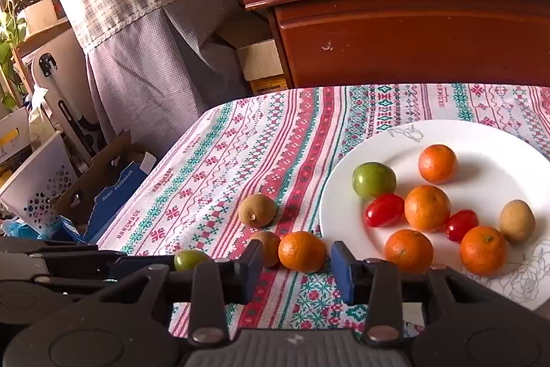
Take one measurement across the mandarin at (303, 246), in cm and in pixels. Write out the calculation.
True size ≈ 2.7 cm
Edge pixels: (299, 272), (306, 231)
Size in the image = √((306 - 299)² + (272 - 231)²) = 42 px
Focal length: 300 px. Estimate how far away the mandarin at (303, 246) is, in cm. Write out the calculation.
Depth = focal length × true size / size in the image = 300 × 2.7 / 42 = 19.3 cm
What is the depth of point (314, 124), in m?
0.348
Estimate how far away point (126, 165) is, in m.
0.596
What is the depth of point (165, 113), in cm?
57.2
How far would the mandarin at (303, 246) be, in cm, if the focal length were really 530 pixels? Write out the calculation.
Depth = focal length × true size / size in the image = 530 × 2.7 / 42 = 34.1 cm
